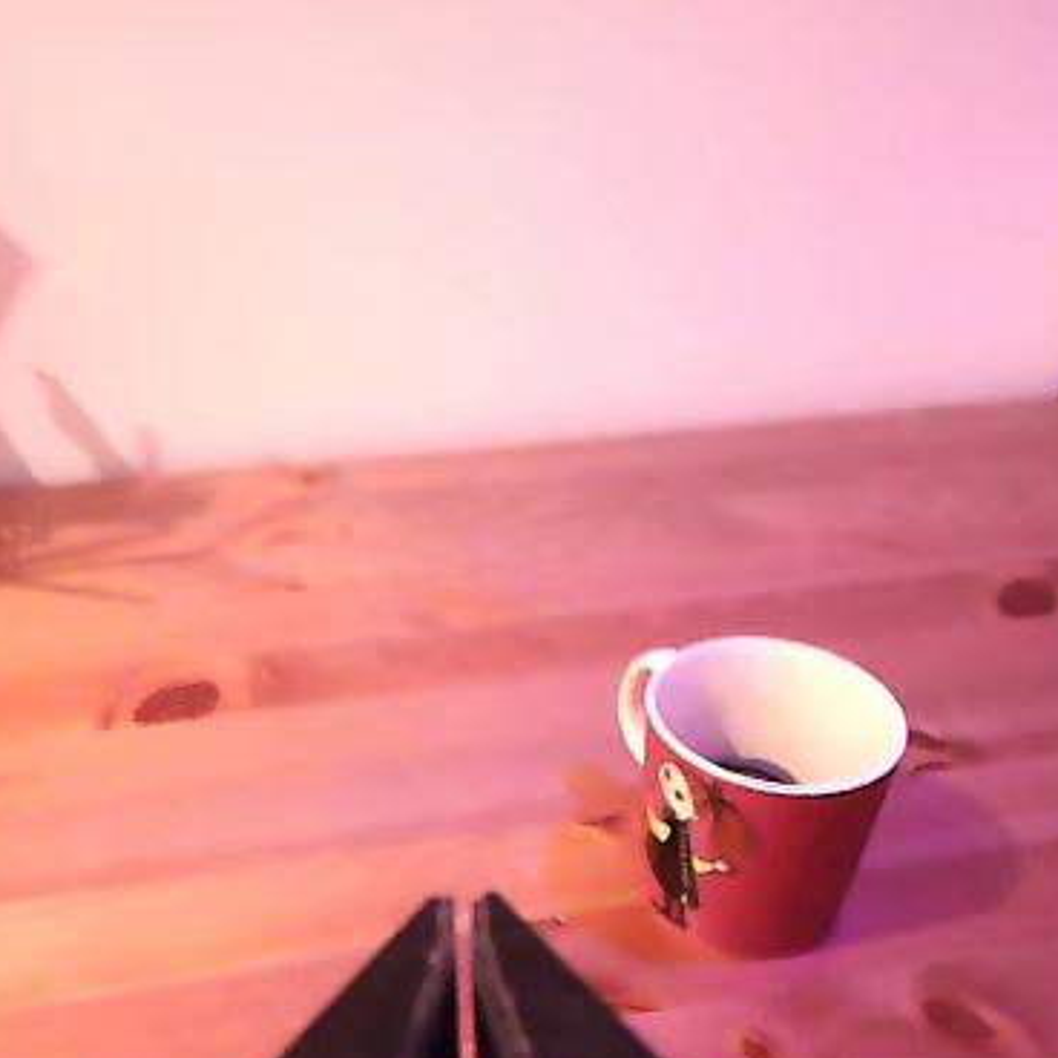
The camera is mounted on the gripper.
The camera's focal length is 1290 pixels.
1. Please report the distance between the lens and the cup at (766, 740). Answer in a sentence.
The distance between the camera and the cup at (766, 740) comes out to 0.472 meters.
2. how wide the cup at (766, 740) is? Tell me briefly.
For the cup at (766, 740), the width is 0.079 meters.
